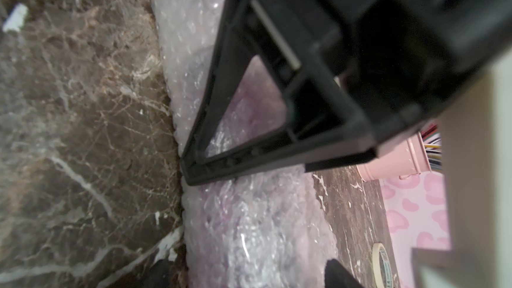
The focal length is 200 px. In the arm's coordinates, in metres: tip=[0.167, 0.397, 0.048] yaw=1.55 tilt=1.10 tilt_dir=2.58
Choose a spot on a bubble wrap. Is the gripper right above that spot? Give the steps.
Bubble wrap: pixel (261, 242)
Spot straight below the gripper: (247, 270)
Offset right in the picture ≈ 0.001 m
Offset up in the picture ≈ 0.012 m
Picture right, in the arm's axes = (cos(yaw), sin(yaw)) = (cos(1.55), sin(1.55)) = (0.021, 1.000)
Picture up, in the arm's axes = (-sin(yaw), cos(yaw)) = (-1.000, 0.021)
Move = offset right · picture right + offset up · picture up = 0.001 · (0.021, 1.000) + 0.012 · (-1.000, 0.021) = (-0.012, 0.001) m
New position = tip + move = (0.167, 0.397) + (-0.012, 0.001) = (0.155, 0.398) m
Length of the move = √((-0.012)² + 0.001²) = 0.012 m
Lined up (within 0.02 m)? 0.012 < 0.02, so yes
